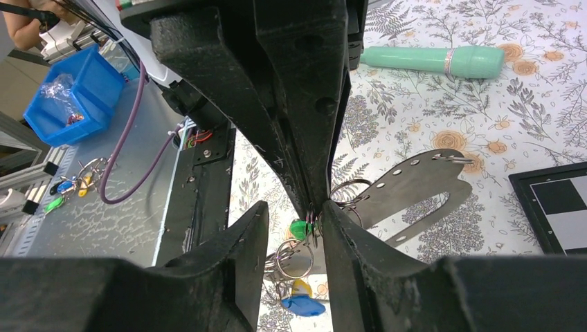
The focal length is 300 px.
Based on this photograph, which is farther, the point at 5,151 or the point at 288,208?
the point at 5,151

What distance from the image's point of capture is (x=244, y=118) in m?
0.113

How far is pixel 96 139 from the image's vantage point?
74.1 centimetres

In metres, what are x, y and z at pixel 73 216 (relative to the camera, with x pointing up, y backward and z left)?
(-0.096, -0.608, 0.457)

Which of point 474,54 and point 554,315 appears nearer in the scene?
point 554,315

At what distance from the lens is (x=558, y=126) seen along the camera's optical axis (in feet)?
1.183

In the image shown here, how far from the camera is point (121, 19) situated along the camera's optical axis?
0.261ft

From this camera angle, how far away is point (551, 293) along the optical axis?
31 mm

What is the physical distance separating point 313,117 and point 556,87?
1.448ft

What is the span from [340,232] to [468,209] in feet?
1.025

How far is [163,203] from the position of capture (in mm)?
532

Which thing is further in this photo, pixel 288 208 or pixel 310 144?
pixel 288 208

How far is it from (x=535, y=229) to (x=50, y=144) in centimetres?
97.2

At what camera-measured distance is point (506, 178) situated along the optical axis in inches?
13.81

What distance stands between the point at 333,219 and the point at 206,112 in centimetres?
48.8

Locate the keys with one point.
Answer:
[299, 229]

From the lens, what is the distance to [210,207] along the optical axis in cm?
49.0

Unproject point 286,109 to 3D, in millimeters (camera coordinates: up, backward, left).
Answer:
(22, -112, 4)
